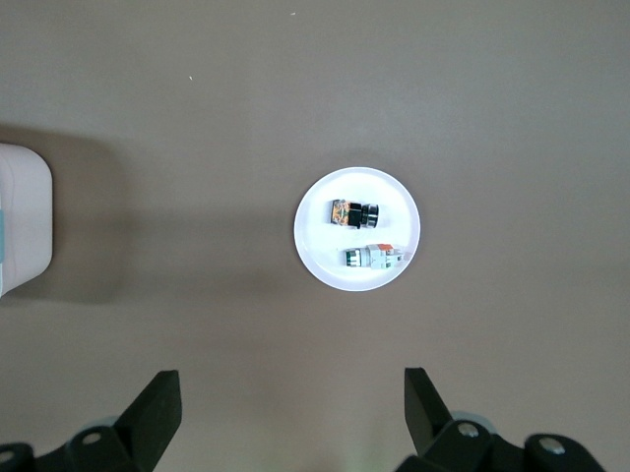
In order to align with the plate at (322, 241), should the arm translate left or right?

right

How far ahead of the fingertips is the plate, measured along the gripper's pointing direction? Round it.

about 0.41m

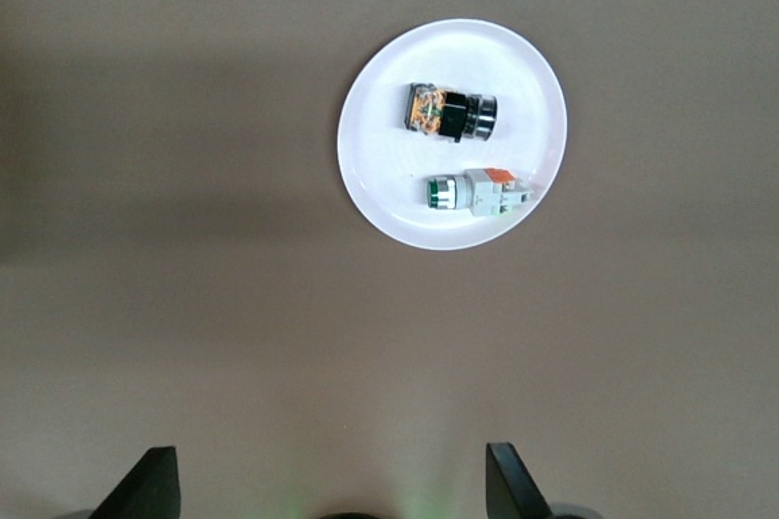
In order to align with the plate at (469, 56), should the arm translate left or right?

right

How far ahead of the fingertips is the plate, measured along the gripper's pointing direction? Round it.

about 0.25m

